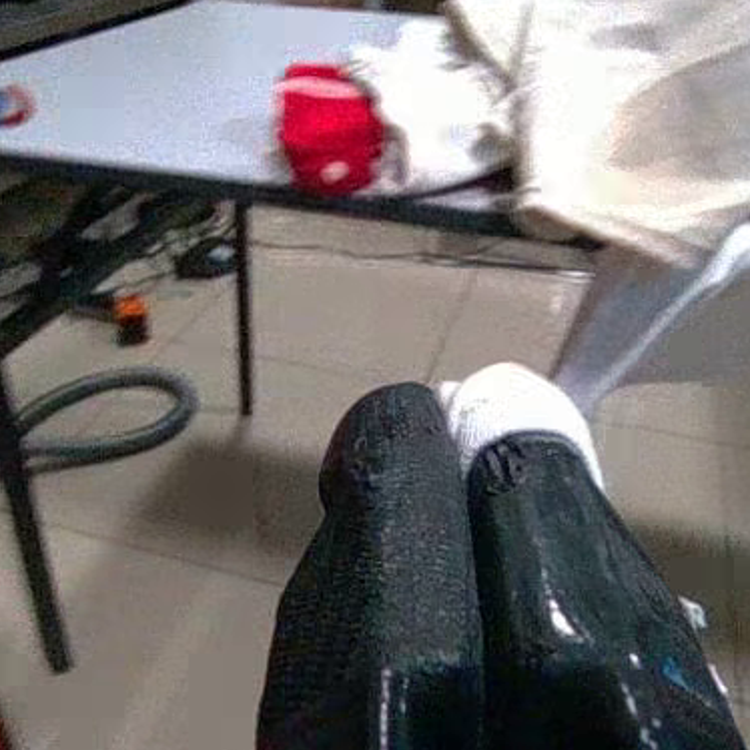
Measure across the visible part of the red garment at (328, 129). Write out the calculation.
Real size ≈ 6.4 cm
Edges: (279, 129), (384, 129)
Size in the image = 384 − 279 = 105 px
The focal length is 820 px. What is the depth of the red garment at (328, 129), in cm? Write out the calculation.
Distance = focal length × real size / size in the image = 820 × 6.4 / 105 = 50.0 cm
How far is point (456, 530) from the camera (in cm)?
6.8
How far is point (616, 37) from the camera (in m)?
0.492
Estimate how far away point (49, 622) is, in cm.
97.9
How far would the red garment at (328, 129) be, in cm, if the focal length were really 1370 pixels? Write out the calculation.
Distance = focal length × real size / size in the image = 1370 × 6.4 / 105 = 83.5 cm
